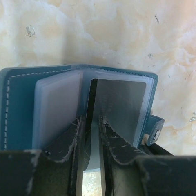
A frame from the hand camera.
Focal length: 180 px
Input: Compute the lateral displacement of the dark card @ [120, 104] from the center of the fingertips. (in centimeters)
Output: 2.4 to the right
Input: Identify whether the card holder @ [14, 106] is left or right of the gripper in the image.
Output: left
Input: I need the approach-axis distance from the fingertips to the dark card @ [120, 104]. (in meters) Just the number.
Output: 0.010
